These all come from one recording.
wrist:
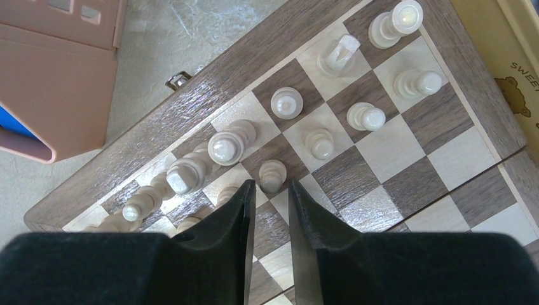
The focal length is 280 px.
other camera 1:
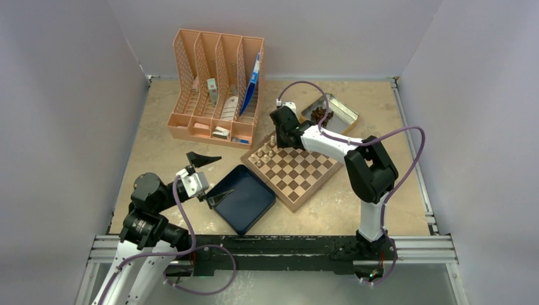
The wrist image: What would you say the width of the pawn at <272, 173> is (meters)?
0.016 m.

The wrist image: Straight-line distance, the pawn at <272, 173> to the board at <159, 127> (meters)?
0.073 m.

